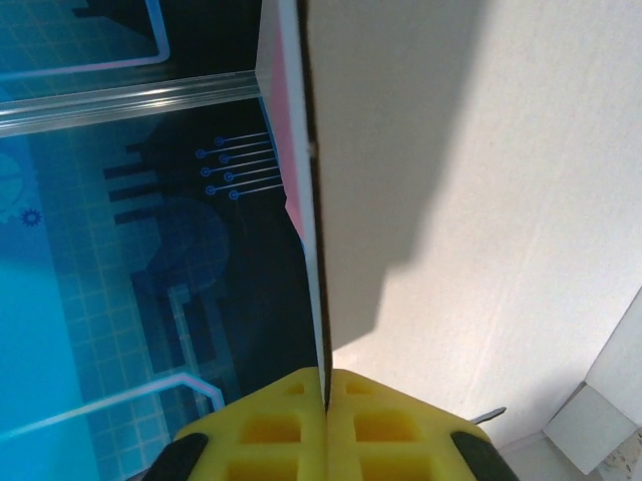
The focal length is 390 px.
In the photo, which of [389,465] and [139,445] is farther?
[139,445]

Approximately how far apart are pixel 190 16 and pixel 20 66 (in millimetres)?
268

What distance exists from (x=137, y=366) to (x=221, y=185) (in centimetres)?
34.2

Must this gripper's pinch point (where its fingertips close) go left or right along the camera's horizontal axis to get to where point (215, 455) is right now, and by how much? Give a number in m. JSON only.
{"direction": "left", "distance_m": 0.017}

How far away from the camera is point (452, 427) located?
0.064 metres

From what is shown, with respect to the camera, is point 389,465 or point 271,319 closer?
point 389,465

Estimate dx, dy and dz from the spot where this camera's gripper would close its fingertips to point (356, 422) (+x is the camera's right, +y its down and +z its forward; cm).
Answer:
(0.5, -0.3, -2.3)

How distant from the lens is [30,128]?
26.49 inches

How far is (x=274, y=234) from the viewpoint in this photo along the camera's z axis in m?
0.735

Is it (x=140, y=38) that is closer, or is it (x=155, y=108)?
(x=140, y=38)

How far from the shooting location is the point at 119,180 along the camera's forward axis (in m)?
0.693

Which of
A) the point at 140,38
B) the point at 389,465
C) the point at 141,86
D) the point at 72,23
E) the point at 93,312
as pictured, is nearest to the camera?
the point at 389,465

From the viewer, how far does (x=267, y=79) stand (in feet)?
2.113

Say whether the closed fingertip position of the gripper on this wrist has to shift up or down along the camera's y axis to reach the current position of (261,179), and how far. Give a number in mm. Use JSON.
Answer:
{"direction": "up", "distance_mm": 158}

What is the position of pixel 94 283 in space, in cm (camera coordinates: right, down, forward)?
(-38.1, 6.5, 65.3)

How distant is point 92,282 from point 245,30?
49.2cm

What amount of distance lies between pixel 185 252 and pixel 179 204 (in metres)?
0.087

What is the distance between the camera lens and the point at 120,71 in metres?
0.657

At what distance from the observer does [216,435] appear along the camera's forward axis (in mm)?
63

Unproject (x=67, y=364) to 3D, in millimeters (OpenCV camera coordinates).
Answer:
(-407, 191, 621)

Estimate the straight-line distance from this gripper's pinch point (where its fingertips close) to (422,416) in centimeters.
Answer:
3.0

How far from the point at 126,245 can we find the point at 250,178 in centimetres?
24.7

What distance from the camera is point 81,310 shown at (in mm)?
641

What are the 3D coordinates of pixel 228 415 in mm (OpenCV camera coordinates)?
(-17, 30, 69)

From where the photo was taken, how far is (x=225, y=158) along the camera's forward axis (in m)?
0.743

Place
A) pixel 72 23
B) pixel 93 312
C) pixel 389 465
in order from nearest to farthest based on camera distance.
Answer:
pixel 389 465
pixel 72 23
pixel 93 312

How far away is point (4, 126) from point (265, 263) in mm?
497
